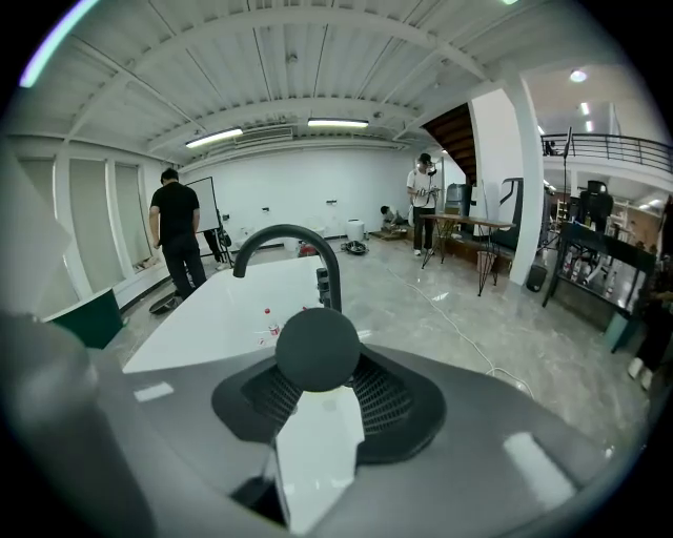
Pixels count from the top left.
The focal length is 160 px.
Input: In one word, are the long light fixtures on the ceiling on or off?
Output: On
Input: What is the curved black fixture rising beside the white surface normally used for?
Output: It is normally used for dispensing water.
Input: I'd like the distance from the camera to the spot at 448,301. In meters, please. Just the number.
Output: 1.38
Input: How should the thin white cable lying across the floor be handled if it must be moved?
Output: Lift it gently, without tugging.
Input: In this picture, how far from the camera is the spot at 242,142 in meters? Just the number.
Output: 2.80
